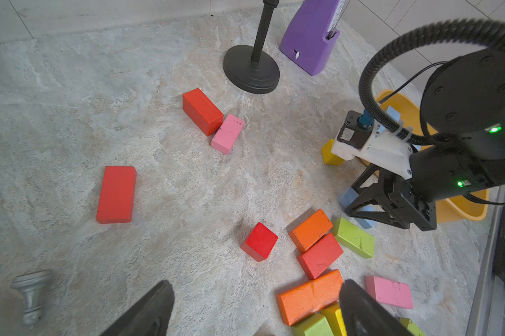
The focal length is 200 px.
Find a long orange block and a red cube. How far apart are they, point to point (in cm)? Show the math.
Long orange block: pixel (313, 228), depth ≈ 25.7 cm
Red cube: pixel (259, 244), depth ≈ 21.6 cm
Difference in the image plane ≈ 7.2 cm
Depth difference = 25.7 - 21.6 = 4.1 cm
Straight-line distance = √(difference in the image plane² + depth difference²) = √(7.2² + 4.1²) = 8.3 cm
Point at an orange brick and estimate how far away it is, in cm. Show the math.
Position in the image: (199, 107)
Edges: (192, 119), (211, 102)
Size in the image = √((211 - 192)² + (119 - 102)²) = 25 px
Real size ≈ 3.6 cm
Distance from the camera = focal length · real size / size in the image = 200 · 3.6 / 25 = 28.8 cm
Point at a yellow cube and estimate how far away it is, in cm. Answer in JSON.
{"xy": [330, 311], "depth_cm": 21.3}
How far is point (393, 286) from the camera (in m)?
0.257
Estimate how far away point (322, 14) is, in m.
0.357
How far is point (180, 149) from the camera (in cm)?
26.8
